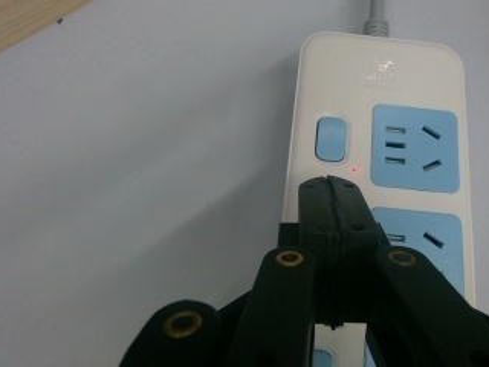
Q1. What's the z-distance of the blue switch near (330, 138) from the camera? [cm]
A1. 12.7 cm.

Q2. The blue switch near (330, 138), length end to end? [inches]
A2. 0.7 in.

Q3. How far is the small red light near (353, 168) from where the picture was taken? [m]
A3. 0.124 m.

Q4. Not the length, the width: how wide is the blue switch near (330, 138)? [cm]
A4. 1.1 cm.

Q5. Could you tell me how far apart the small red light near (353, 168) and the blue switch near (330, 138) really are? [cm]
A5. 1.5 cm.

